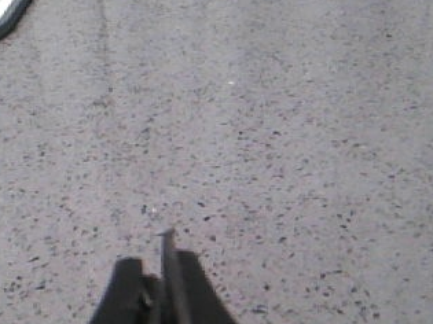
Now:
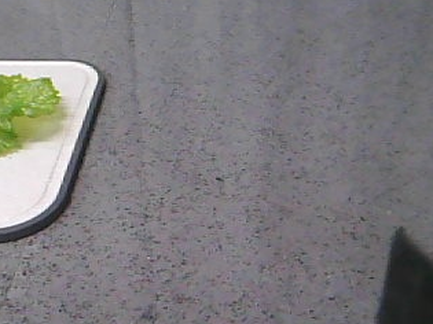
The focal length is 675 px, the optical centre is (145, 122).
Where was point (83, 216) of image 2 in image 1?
[29, 38]
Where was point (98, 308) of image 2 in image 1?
[41, 100]
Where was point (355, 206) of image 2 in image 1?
[334, 18]
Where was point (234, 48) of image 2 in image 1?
out of view
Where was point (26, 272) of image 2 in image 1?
out of view
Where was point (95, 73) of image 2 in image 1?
out of view
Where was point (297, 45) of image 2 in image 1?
out of view
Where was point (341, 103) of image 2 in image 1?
out of view
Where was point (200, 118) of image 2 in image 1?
out of view
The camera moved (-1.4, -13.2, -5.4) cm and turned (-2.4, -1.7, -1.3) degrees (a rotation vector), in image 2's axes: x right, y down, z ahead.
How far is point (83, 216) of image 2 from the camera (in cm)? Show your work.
Match in image 1: (29, 38)
Lens distortion: small
Corrected for the turn = (29, 38) rotated by (2.4, 1.7, 1.3) degrees = (51, 7)
Disparity in y = 7 - 216 = -209 px
Pixels from centre = 7 - 122 = -115 px
Depth = (focal length * move down - pixels from centre * move ahead) / disparity = (675 * (-13.2) - (-115) * (-5.4)) / (-209) = (-8910 - 621) / (-209) = -9531 / (-209) = 45.6 cm
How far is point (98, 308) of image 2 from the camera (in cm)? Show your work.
Match in image 1: (41, 100)
Lens distortion: small
Corrected for the turn = (41, 100) rotated by (2.4, 1.7, 1.3) degrees = (62, 70)
Disparity in y = 70 - 308 = -238 px
Pixels from centre = 70 - 122 = -52 px
Depth = (focal length * move down - pixels from centre * move ahead) / disparity = (675 * (-13.2) - (-52) * (-5.4)) / (-238) = (-8910 - 280.8) / (-238) = -9190.8 / (-238) = 38.6 cm
